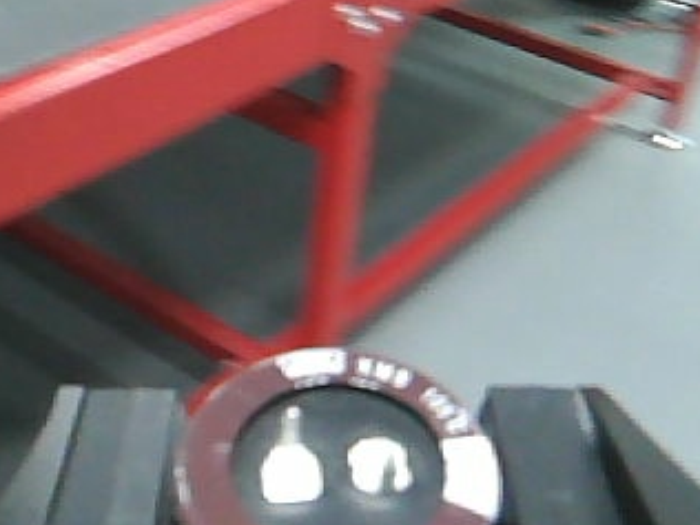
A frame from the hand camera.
[request] the depth at the cylindrical capacitor at <335, 479>?
[reply] ~10 cm
[request] How far back from the lens is the spot at pixel <264, 382>?
[reply] ~11 cm
[request] How far off is the spot at pixel <131, 348> from whoever took this picture?
[reply] ~165 cm
[request] What is the depth value of the spot at pixel <98, 107>?
[reply] ~83 cm
[request] what is distance of the spot at pixel <641, 178> to the camera
[reply] ~227 cm
[request] The spot at pixel <249, 519> is how far from the camera?
[reply] ~10 cm
[request] Which is closer to where the photo was taken from, the spot at pixel <218, 235> or the spot at pixel <461, 519>?
[reply] The spot at pixel <461, 519>
